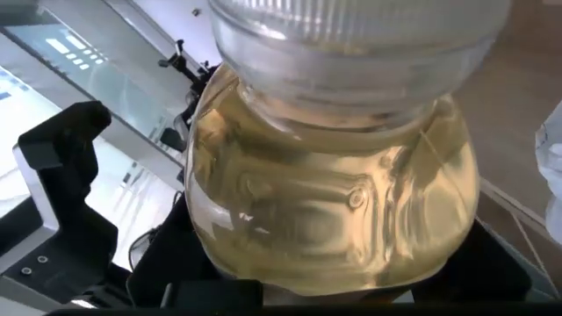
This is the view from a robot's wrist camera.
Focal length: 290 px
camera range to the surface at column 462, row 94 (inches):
28.1
